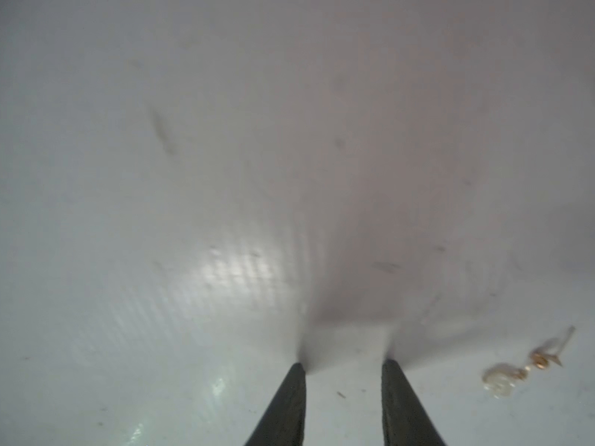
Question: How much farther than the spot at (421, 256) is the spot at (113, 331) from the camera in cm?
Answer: By about 2.0 cm.

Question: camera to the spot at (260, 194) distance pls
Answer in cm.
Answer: I'd say 6.4 cm.

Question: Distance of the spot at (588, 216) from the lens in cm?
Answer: About 6.1 cm.

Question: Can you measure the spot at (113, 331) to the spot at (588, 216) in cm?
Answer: I'd say 14.8 cm.

